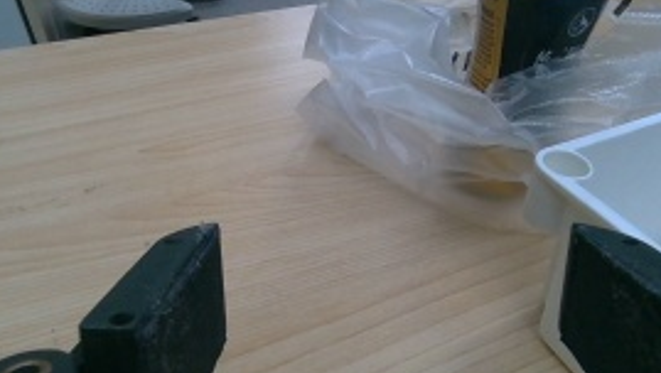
Input: Depth estimate for the spot at pixel (379, 236), please.
Output: 26.5 centimeters from the camera.
Input: Pick the nearer of the spot at pixel (254, 89) and the spot at pixel (436, 258).
Output: Should be the spot at pixel (436, 258).
Input: Straight-line distance, the spot at pixel (183, 192) to the spot at pixel (254, 89)?
Output: It comes to 11.8 centimeters.
Input: Which has the larger distance to the camera, the spot at pixel (146, 123) or the spot at pixel (337, 204)?
Output: The spot at pixel (146, 123).
Input: Depth check: is the spot at pixel (183, 192) in front of the spot at pixel (43, 126) from the camera's point of view?
Output: Yes.
Input: Tell me how far it is between the spot at pixel (436, 258) and the spot at pixel (337, 204).
Output: It's about 6.1 centimeters.
